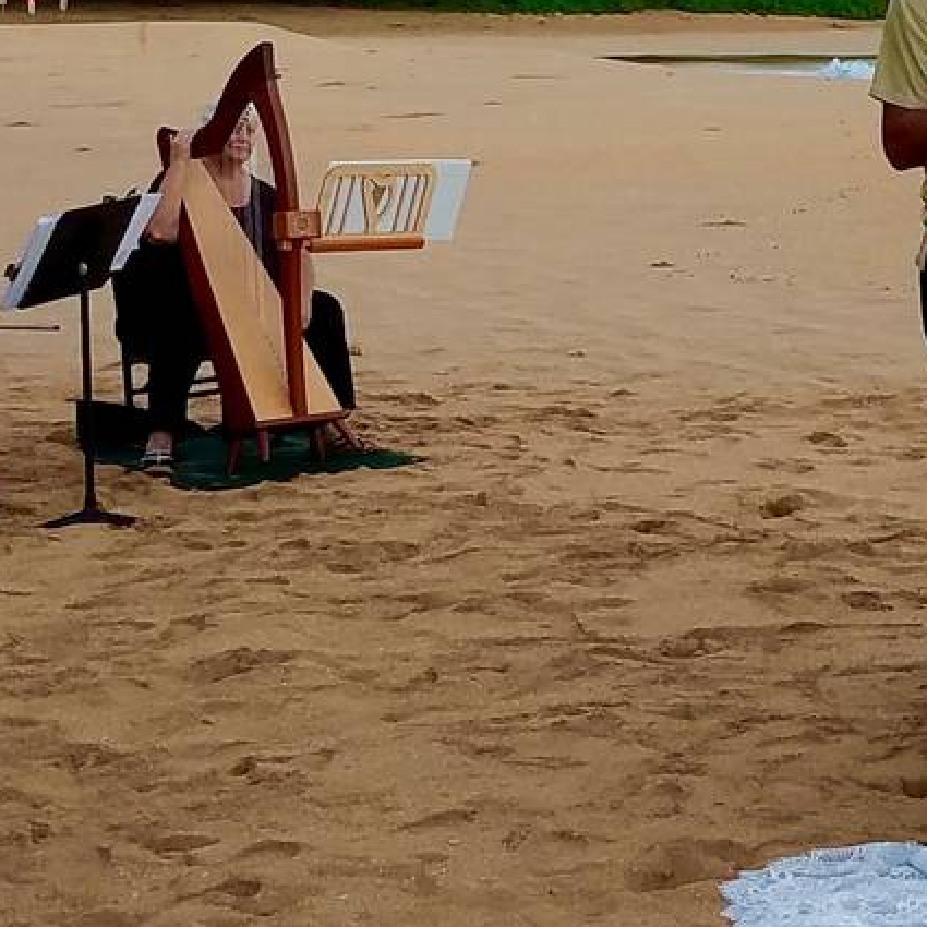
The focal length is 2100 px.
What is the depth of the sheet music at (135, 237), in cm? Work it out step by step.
Edge pixels: (151, 193), (117, 271)
True span ≈ 28.2 cm
Apparent span = √((151 - 117)² + (271 - 193)²) = 85 px
Depth = focal length · true span / apparent span = 2100 · 28.2 / 85 = 696.7 cm
